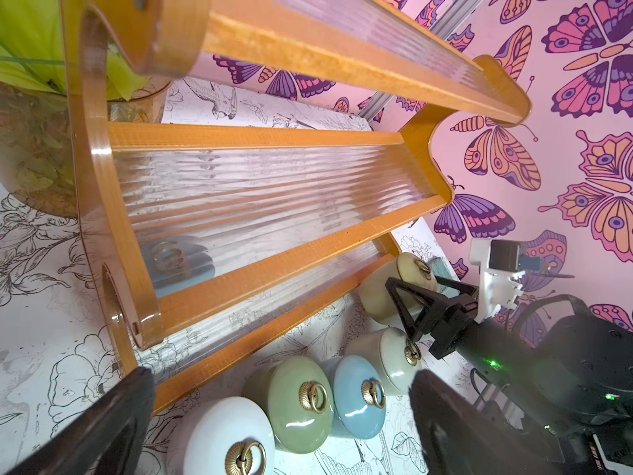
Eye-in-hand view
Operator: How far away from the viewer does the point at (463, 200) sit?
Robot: approx. 0.735 metres
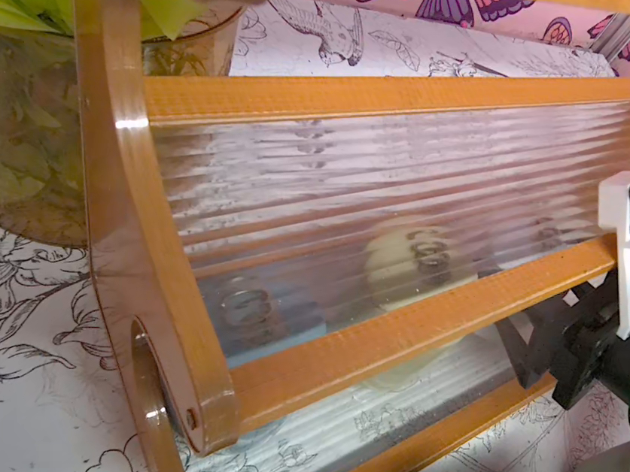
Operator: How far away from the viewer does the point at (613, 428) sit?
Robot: approx. 0.393 metres
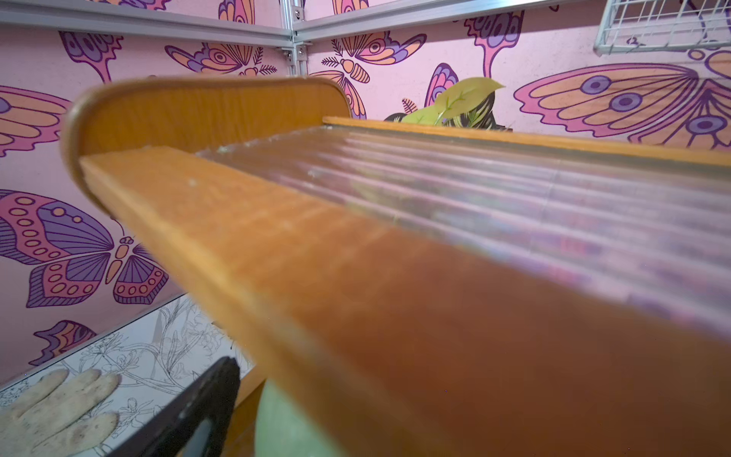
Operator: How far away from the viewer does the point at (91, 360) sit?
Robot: approx. 0.346 metres
